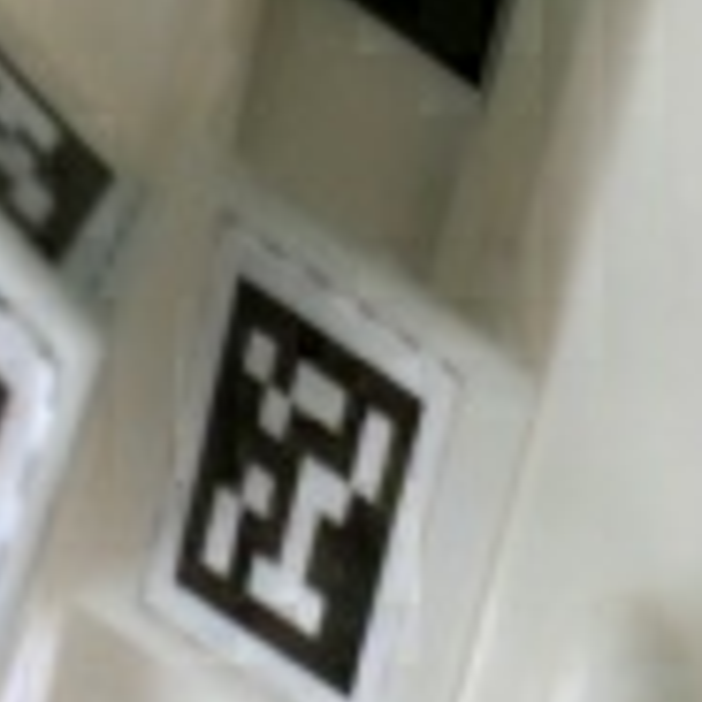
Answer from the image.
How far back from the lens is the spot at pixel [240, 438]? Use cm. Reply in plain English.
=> The depth of the spot at pixel [240, 438] is 11.8 cm.
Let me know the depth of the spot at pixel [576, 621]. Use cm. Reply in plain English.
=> The camera sees the spot at pixel [576, 621] at a depth of 11.8 cm.
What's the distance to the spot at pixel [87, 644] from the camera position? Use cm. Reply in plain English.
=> The depth of the spot at pixel [87, 644] is 12.5 cm.
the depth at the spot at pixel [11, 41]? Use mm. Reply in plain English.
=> From where the picture was taken, the spot at pixel [11, 41] is about 110 mm away.
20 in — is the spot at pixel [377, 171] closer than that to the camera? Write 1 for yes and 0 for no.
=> 1
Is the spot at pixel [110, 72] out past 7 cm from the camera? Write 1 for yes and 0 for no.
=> 1
